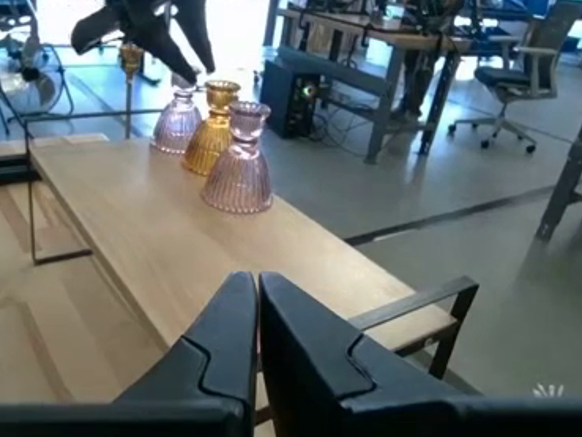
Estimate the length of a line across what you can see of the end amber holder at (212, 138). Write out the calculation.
True size: about 9.9 cm
Edges: (199, 174), (228, 81)
Size in the image = sqrt((228 - 199)^2 + (174 - 81)^2) = 97 px
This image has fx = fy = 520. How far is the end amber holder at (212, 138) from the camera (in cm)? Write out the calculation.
Depth = focal length * true size / size in the image = 520 * 9.9 / 97 = 53.1 cm
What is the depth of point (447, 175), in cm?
341.4
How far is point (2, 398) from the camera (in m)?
0.433
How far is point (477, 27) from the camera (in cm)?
339.2
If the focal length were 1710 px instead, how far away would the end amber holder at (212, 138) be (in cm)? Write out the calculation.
Depth = focal length * true size / size in the image = 1710 * 9.9 / 97 = 174.5 cm
